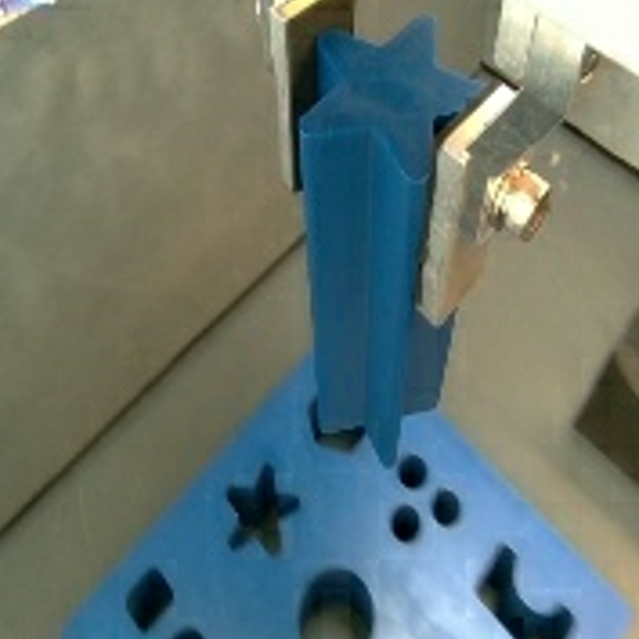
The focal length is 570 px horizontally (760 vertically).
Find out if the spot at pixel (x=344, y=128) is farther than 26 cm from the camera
Nope.

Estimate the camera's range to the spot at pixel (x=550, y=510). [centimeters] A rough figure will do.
About 39 cm from the camera.

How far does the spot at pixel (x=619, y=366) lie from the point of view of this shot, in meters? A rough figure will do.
0.37 m, roughly.

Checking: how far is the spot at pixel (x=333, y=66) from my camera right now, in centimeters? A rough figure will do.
Its depth is about 13 cm.

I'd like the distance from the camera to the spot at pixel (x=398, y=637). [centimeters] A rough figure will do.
It's about 31 cm away.

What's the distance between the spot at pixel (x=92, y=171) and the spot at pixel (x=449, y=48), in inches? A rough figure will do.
15 in or so.

